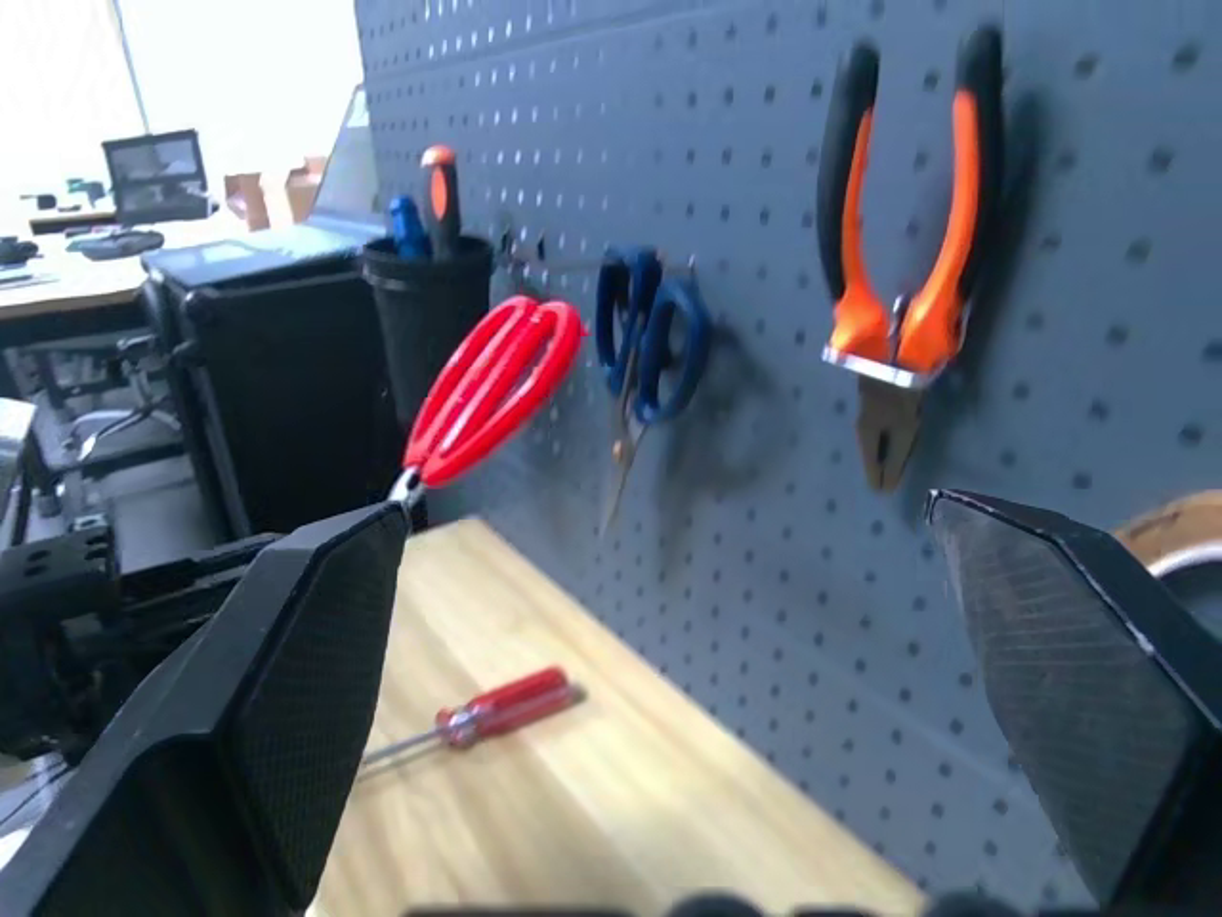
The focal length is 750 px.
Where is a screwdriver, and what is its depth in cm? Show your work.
Location: (443, 220)
Edges: (436, 145), (446, 258)
Span in the image = √((446 - 436)² + (258 - 145)²) = 113 px
Real span ≈ 7.2 cm
Distance from the camera = focal length · real span / span in the image = 750 · 7.2 / 113 = 47.8 cm
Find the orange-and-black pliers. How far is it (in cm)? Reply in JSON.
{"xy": [902, 344], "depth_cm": 25.0}
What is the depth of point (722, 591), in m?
0.414
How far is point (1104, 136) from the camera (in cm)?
20.8
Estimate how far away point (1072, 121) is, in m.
0.213
